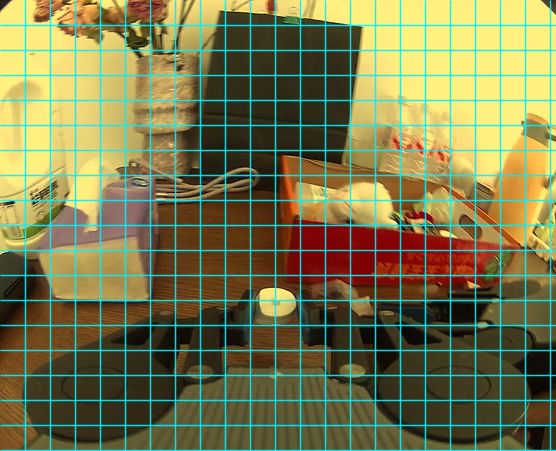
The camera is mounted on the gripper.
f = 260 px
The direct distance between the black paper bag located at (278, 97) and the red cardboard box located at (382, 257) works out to 31 centimetres.
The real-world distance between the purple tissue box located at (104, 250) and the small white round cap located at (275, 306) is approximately 13 centimetres.
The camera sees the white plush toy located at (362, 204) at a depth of 21 centimetres.
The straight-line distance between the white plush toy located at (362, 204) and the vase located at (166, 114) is 36 centimetres.
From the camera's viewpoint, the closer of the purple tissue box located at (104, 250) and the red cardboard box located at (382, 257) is the purple tissue box.
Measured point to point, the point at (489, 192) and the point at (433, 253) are 50 centimetres apart.
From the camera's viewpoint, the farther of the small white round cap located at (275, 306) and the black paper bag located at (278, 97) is the black paper bag.
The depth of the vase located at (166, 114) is 39 centimetres.
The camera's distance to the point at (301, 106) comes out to 40 centimetres.
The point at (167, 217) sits 33 centimetres from the camera.
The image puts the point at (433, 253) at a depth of 23 centimetres.
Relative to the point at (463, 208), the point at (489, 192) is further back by 14 centimetres.
